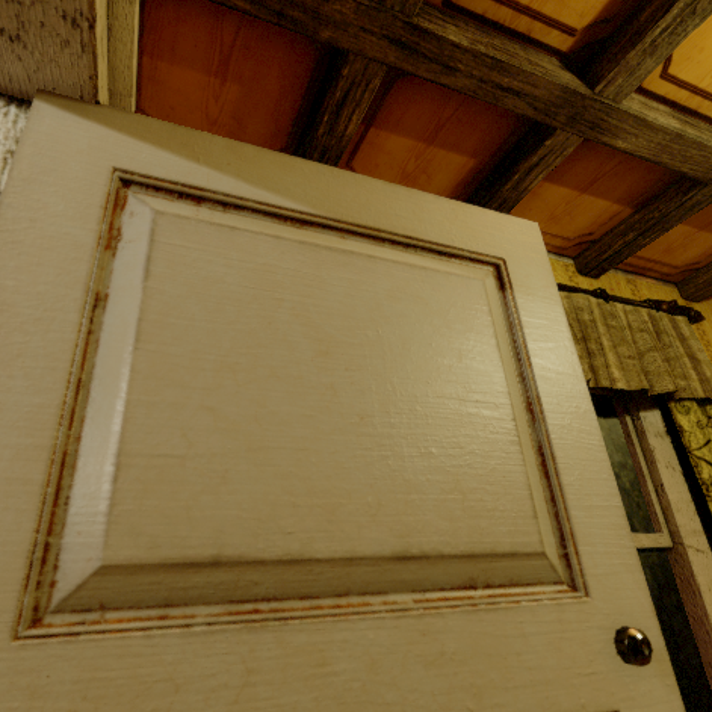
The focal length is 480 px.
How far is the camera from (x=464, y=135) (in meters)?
1.96

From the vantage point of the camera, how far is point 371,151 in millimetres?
1989

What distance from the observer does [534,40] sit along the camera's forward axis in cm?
163

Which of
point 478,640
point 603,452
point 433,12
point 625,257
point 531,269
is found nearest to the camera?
point 478,640

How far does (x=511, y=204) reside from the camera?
2186 mm

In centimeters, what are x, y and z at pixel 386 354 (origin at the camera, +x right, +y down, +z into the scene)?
(5, 0, 87)

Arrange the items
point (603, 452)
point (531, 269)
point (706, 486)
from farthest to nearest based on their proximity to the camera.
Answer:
point (706, 486), point (531, 269), point (603, 452)

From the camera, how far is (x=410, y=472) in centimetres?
79

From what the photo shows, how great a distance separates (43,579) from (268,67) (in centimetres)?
165

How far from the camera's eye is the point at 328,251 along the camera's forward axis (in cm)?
92

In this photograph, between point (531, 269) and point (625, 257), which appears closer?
point (531, 269)

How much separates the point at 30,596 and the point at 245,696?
0.27 m

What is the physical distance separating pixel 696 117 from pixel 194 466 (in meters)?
2.33

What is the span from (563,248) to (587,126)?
97 centimetres

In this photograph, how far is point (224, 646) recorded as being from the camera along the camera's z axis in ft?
1.92

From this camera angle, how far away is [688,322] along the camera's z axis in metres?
2.66

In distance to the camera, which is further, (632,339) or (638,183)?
(632,339)

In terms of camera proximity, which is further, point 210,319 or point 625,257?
point 625,257

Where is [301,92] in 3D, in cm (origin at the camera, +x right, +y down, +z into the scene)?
(-20, -95, 172)

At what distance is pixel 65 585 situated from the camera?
556 millimetres

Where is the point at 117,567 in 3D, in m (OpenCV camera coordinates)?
(-0.29, 0.25, 0.57)

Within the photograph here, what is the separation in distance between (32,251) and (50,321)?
0.12 m

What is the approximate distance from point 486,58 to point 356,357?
125 cm
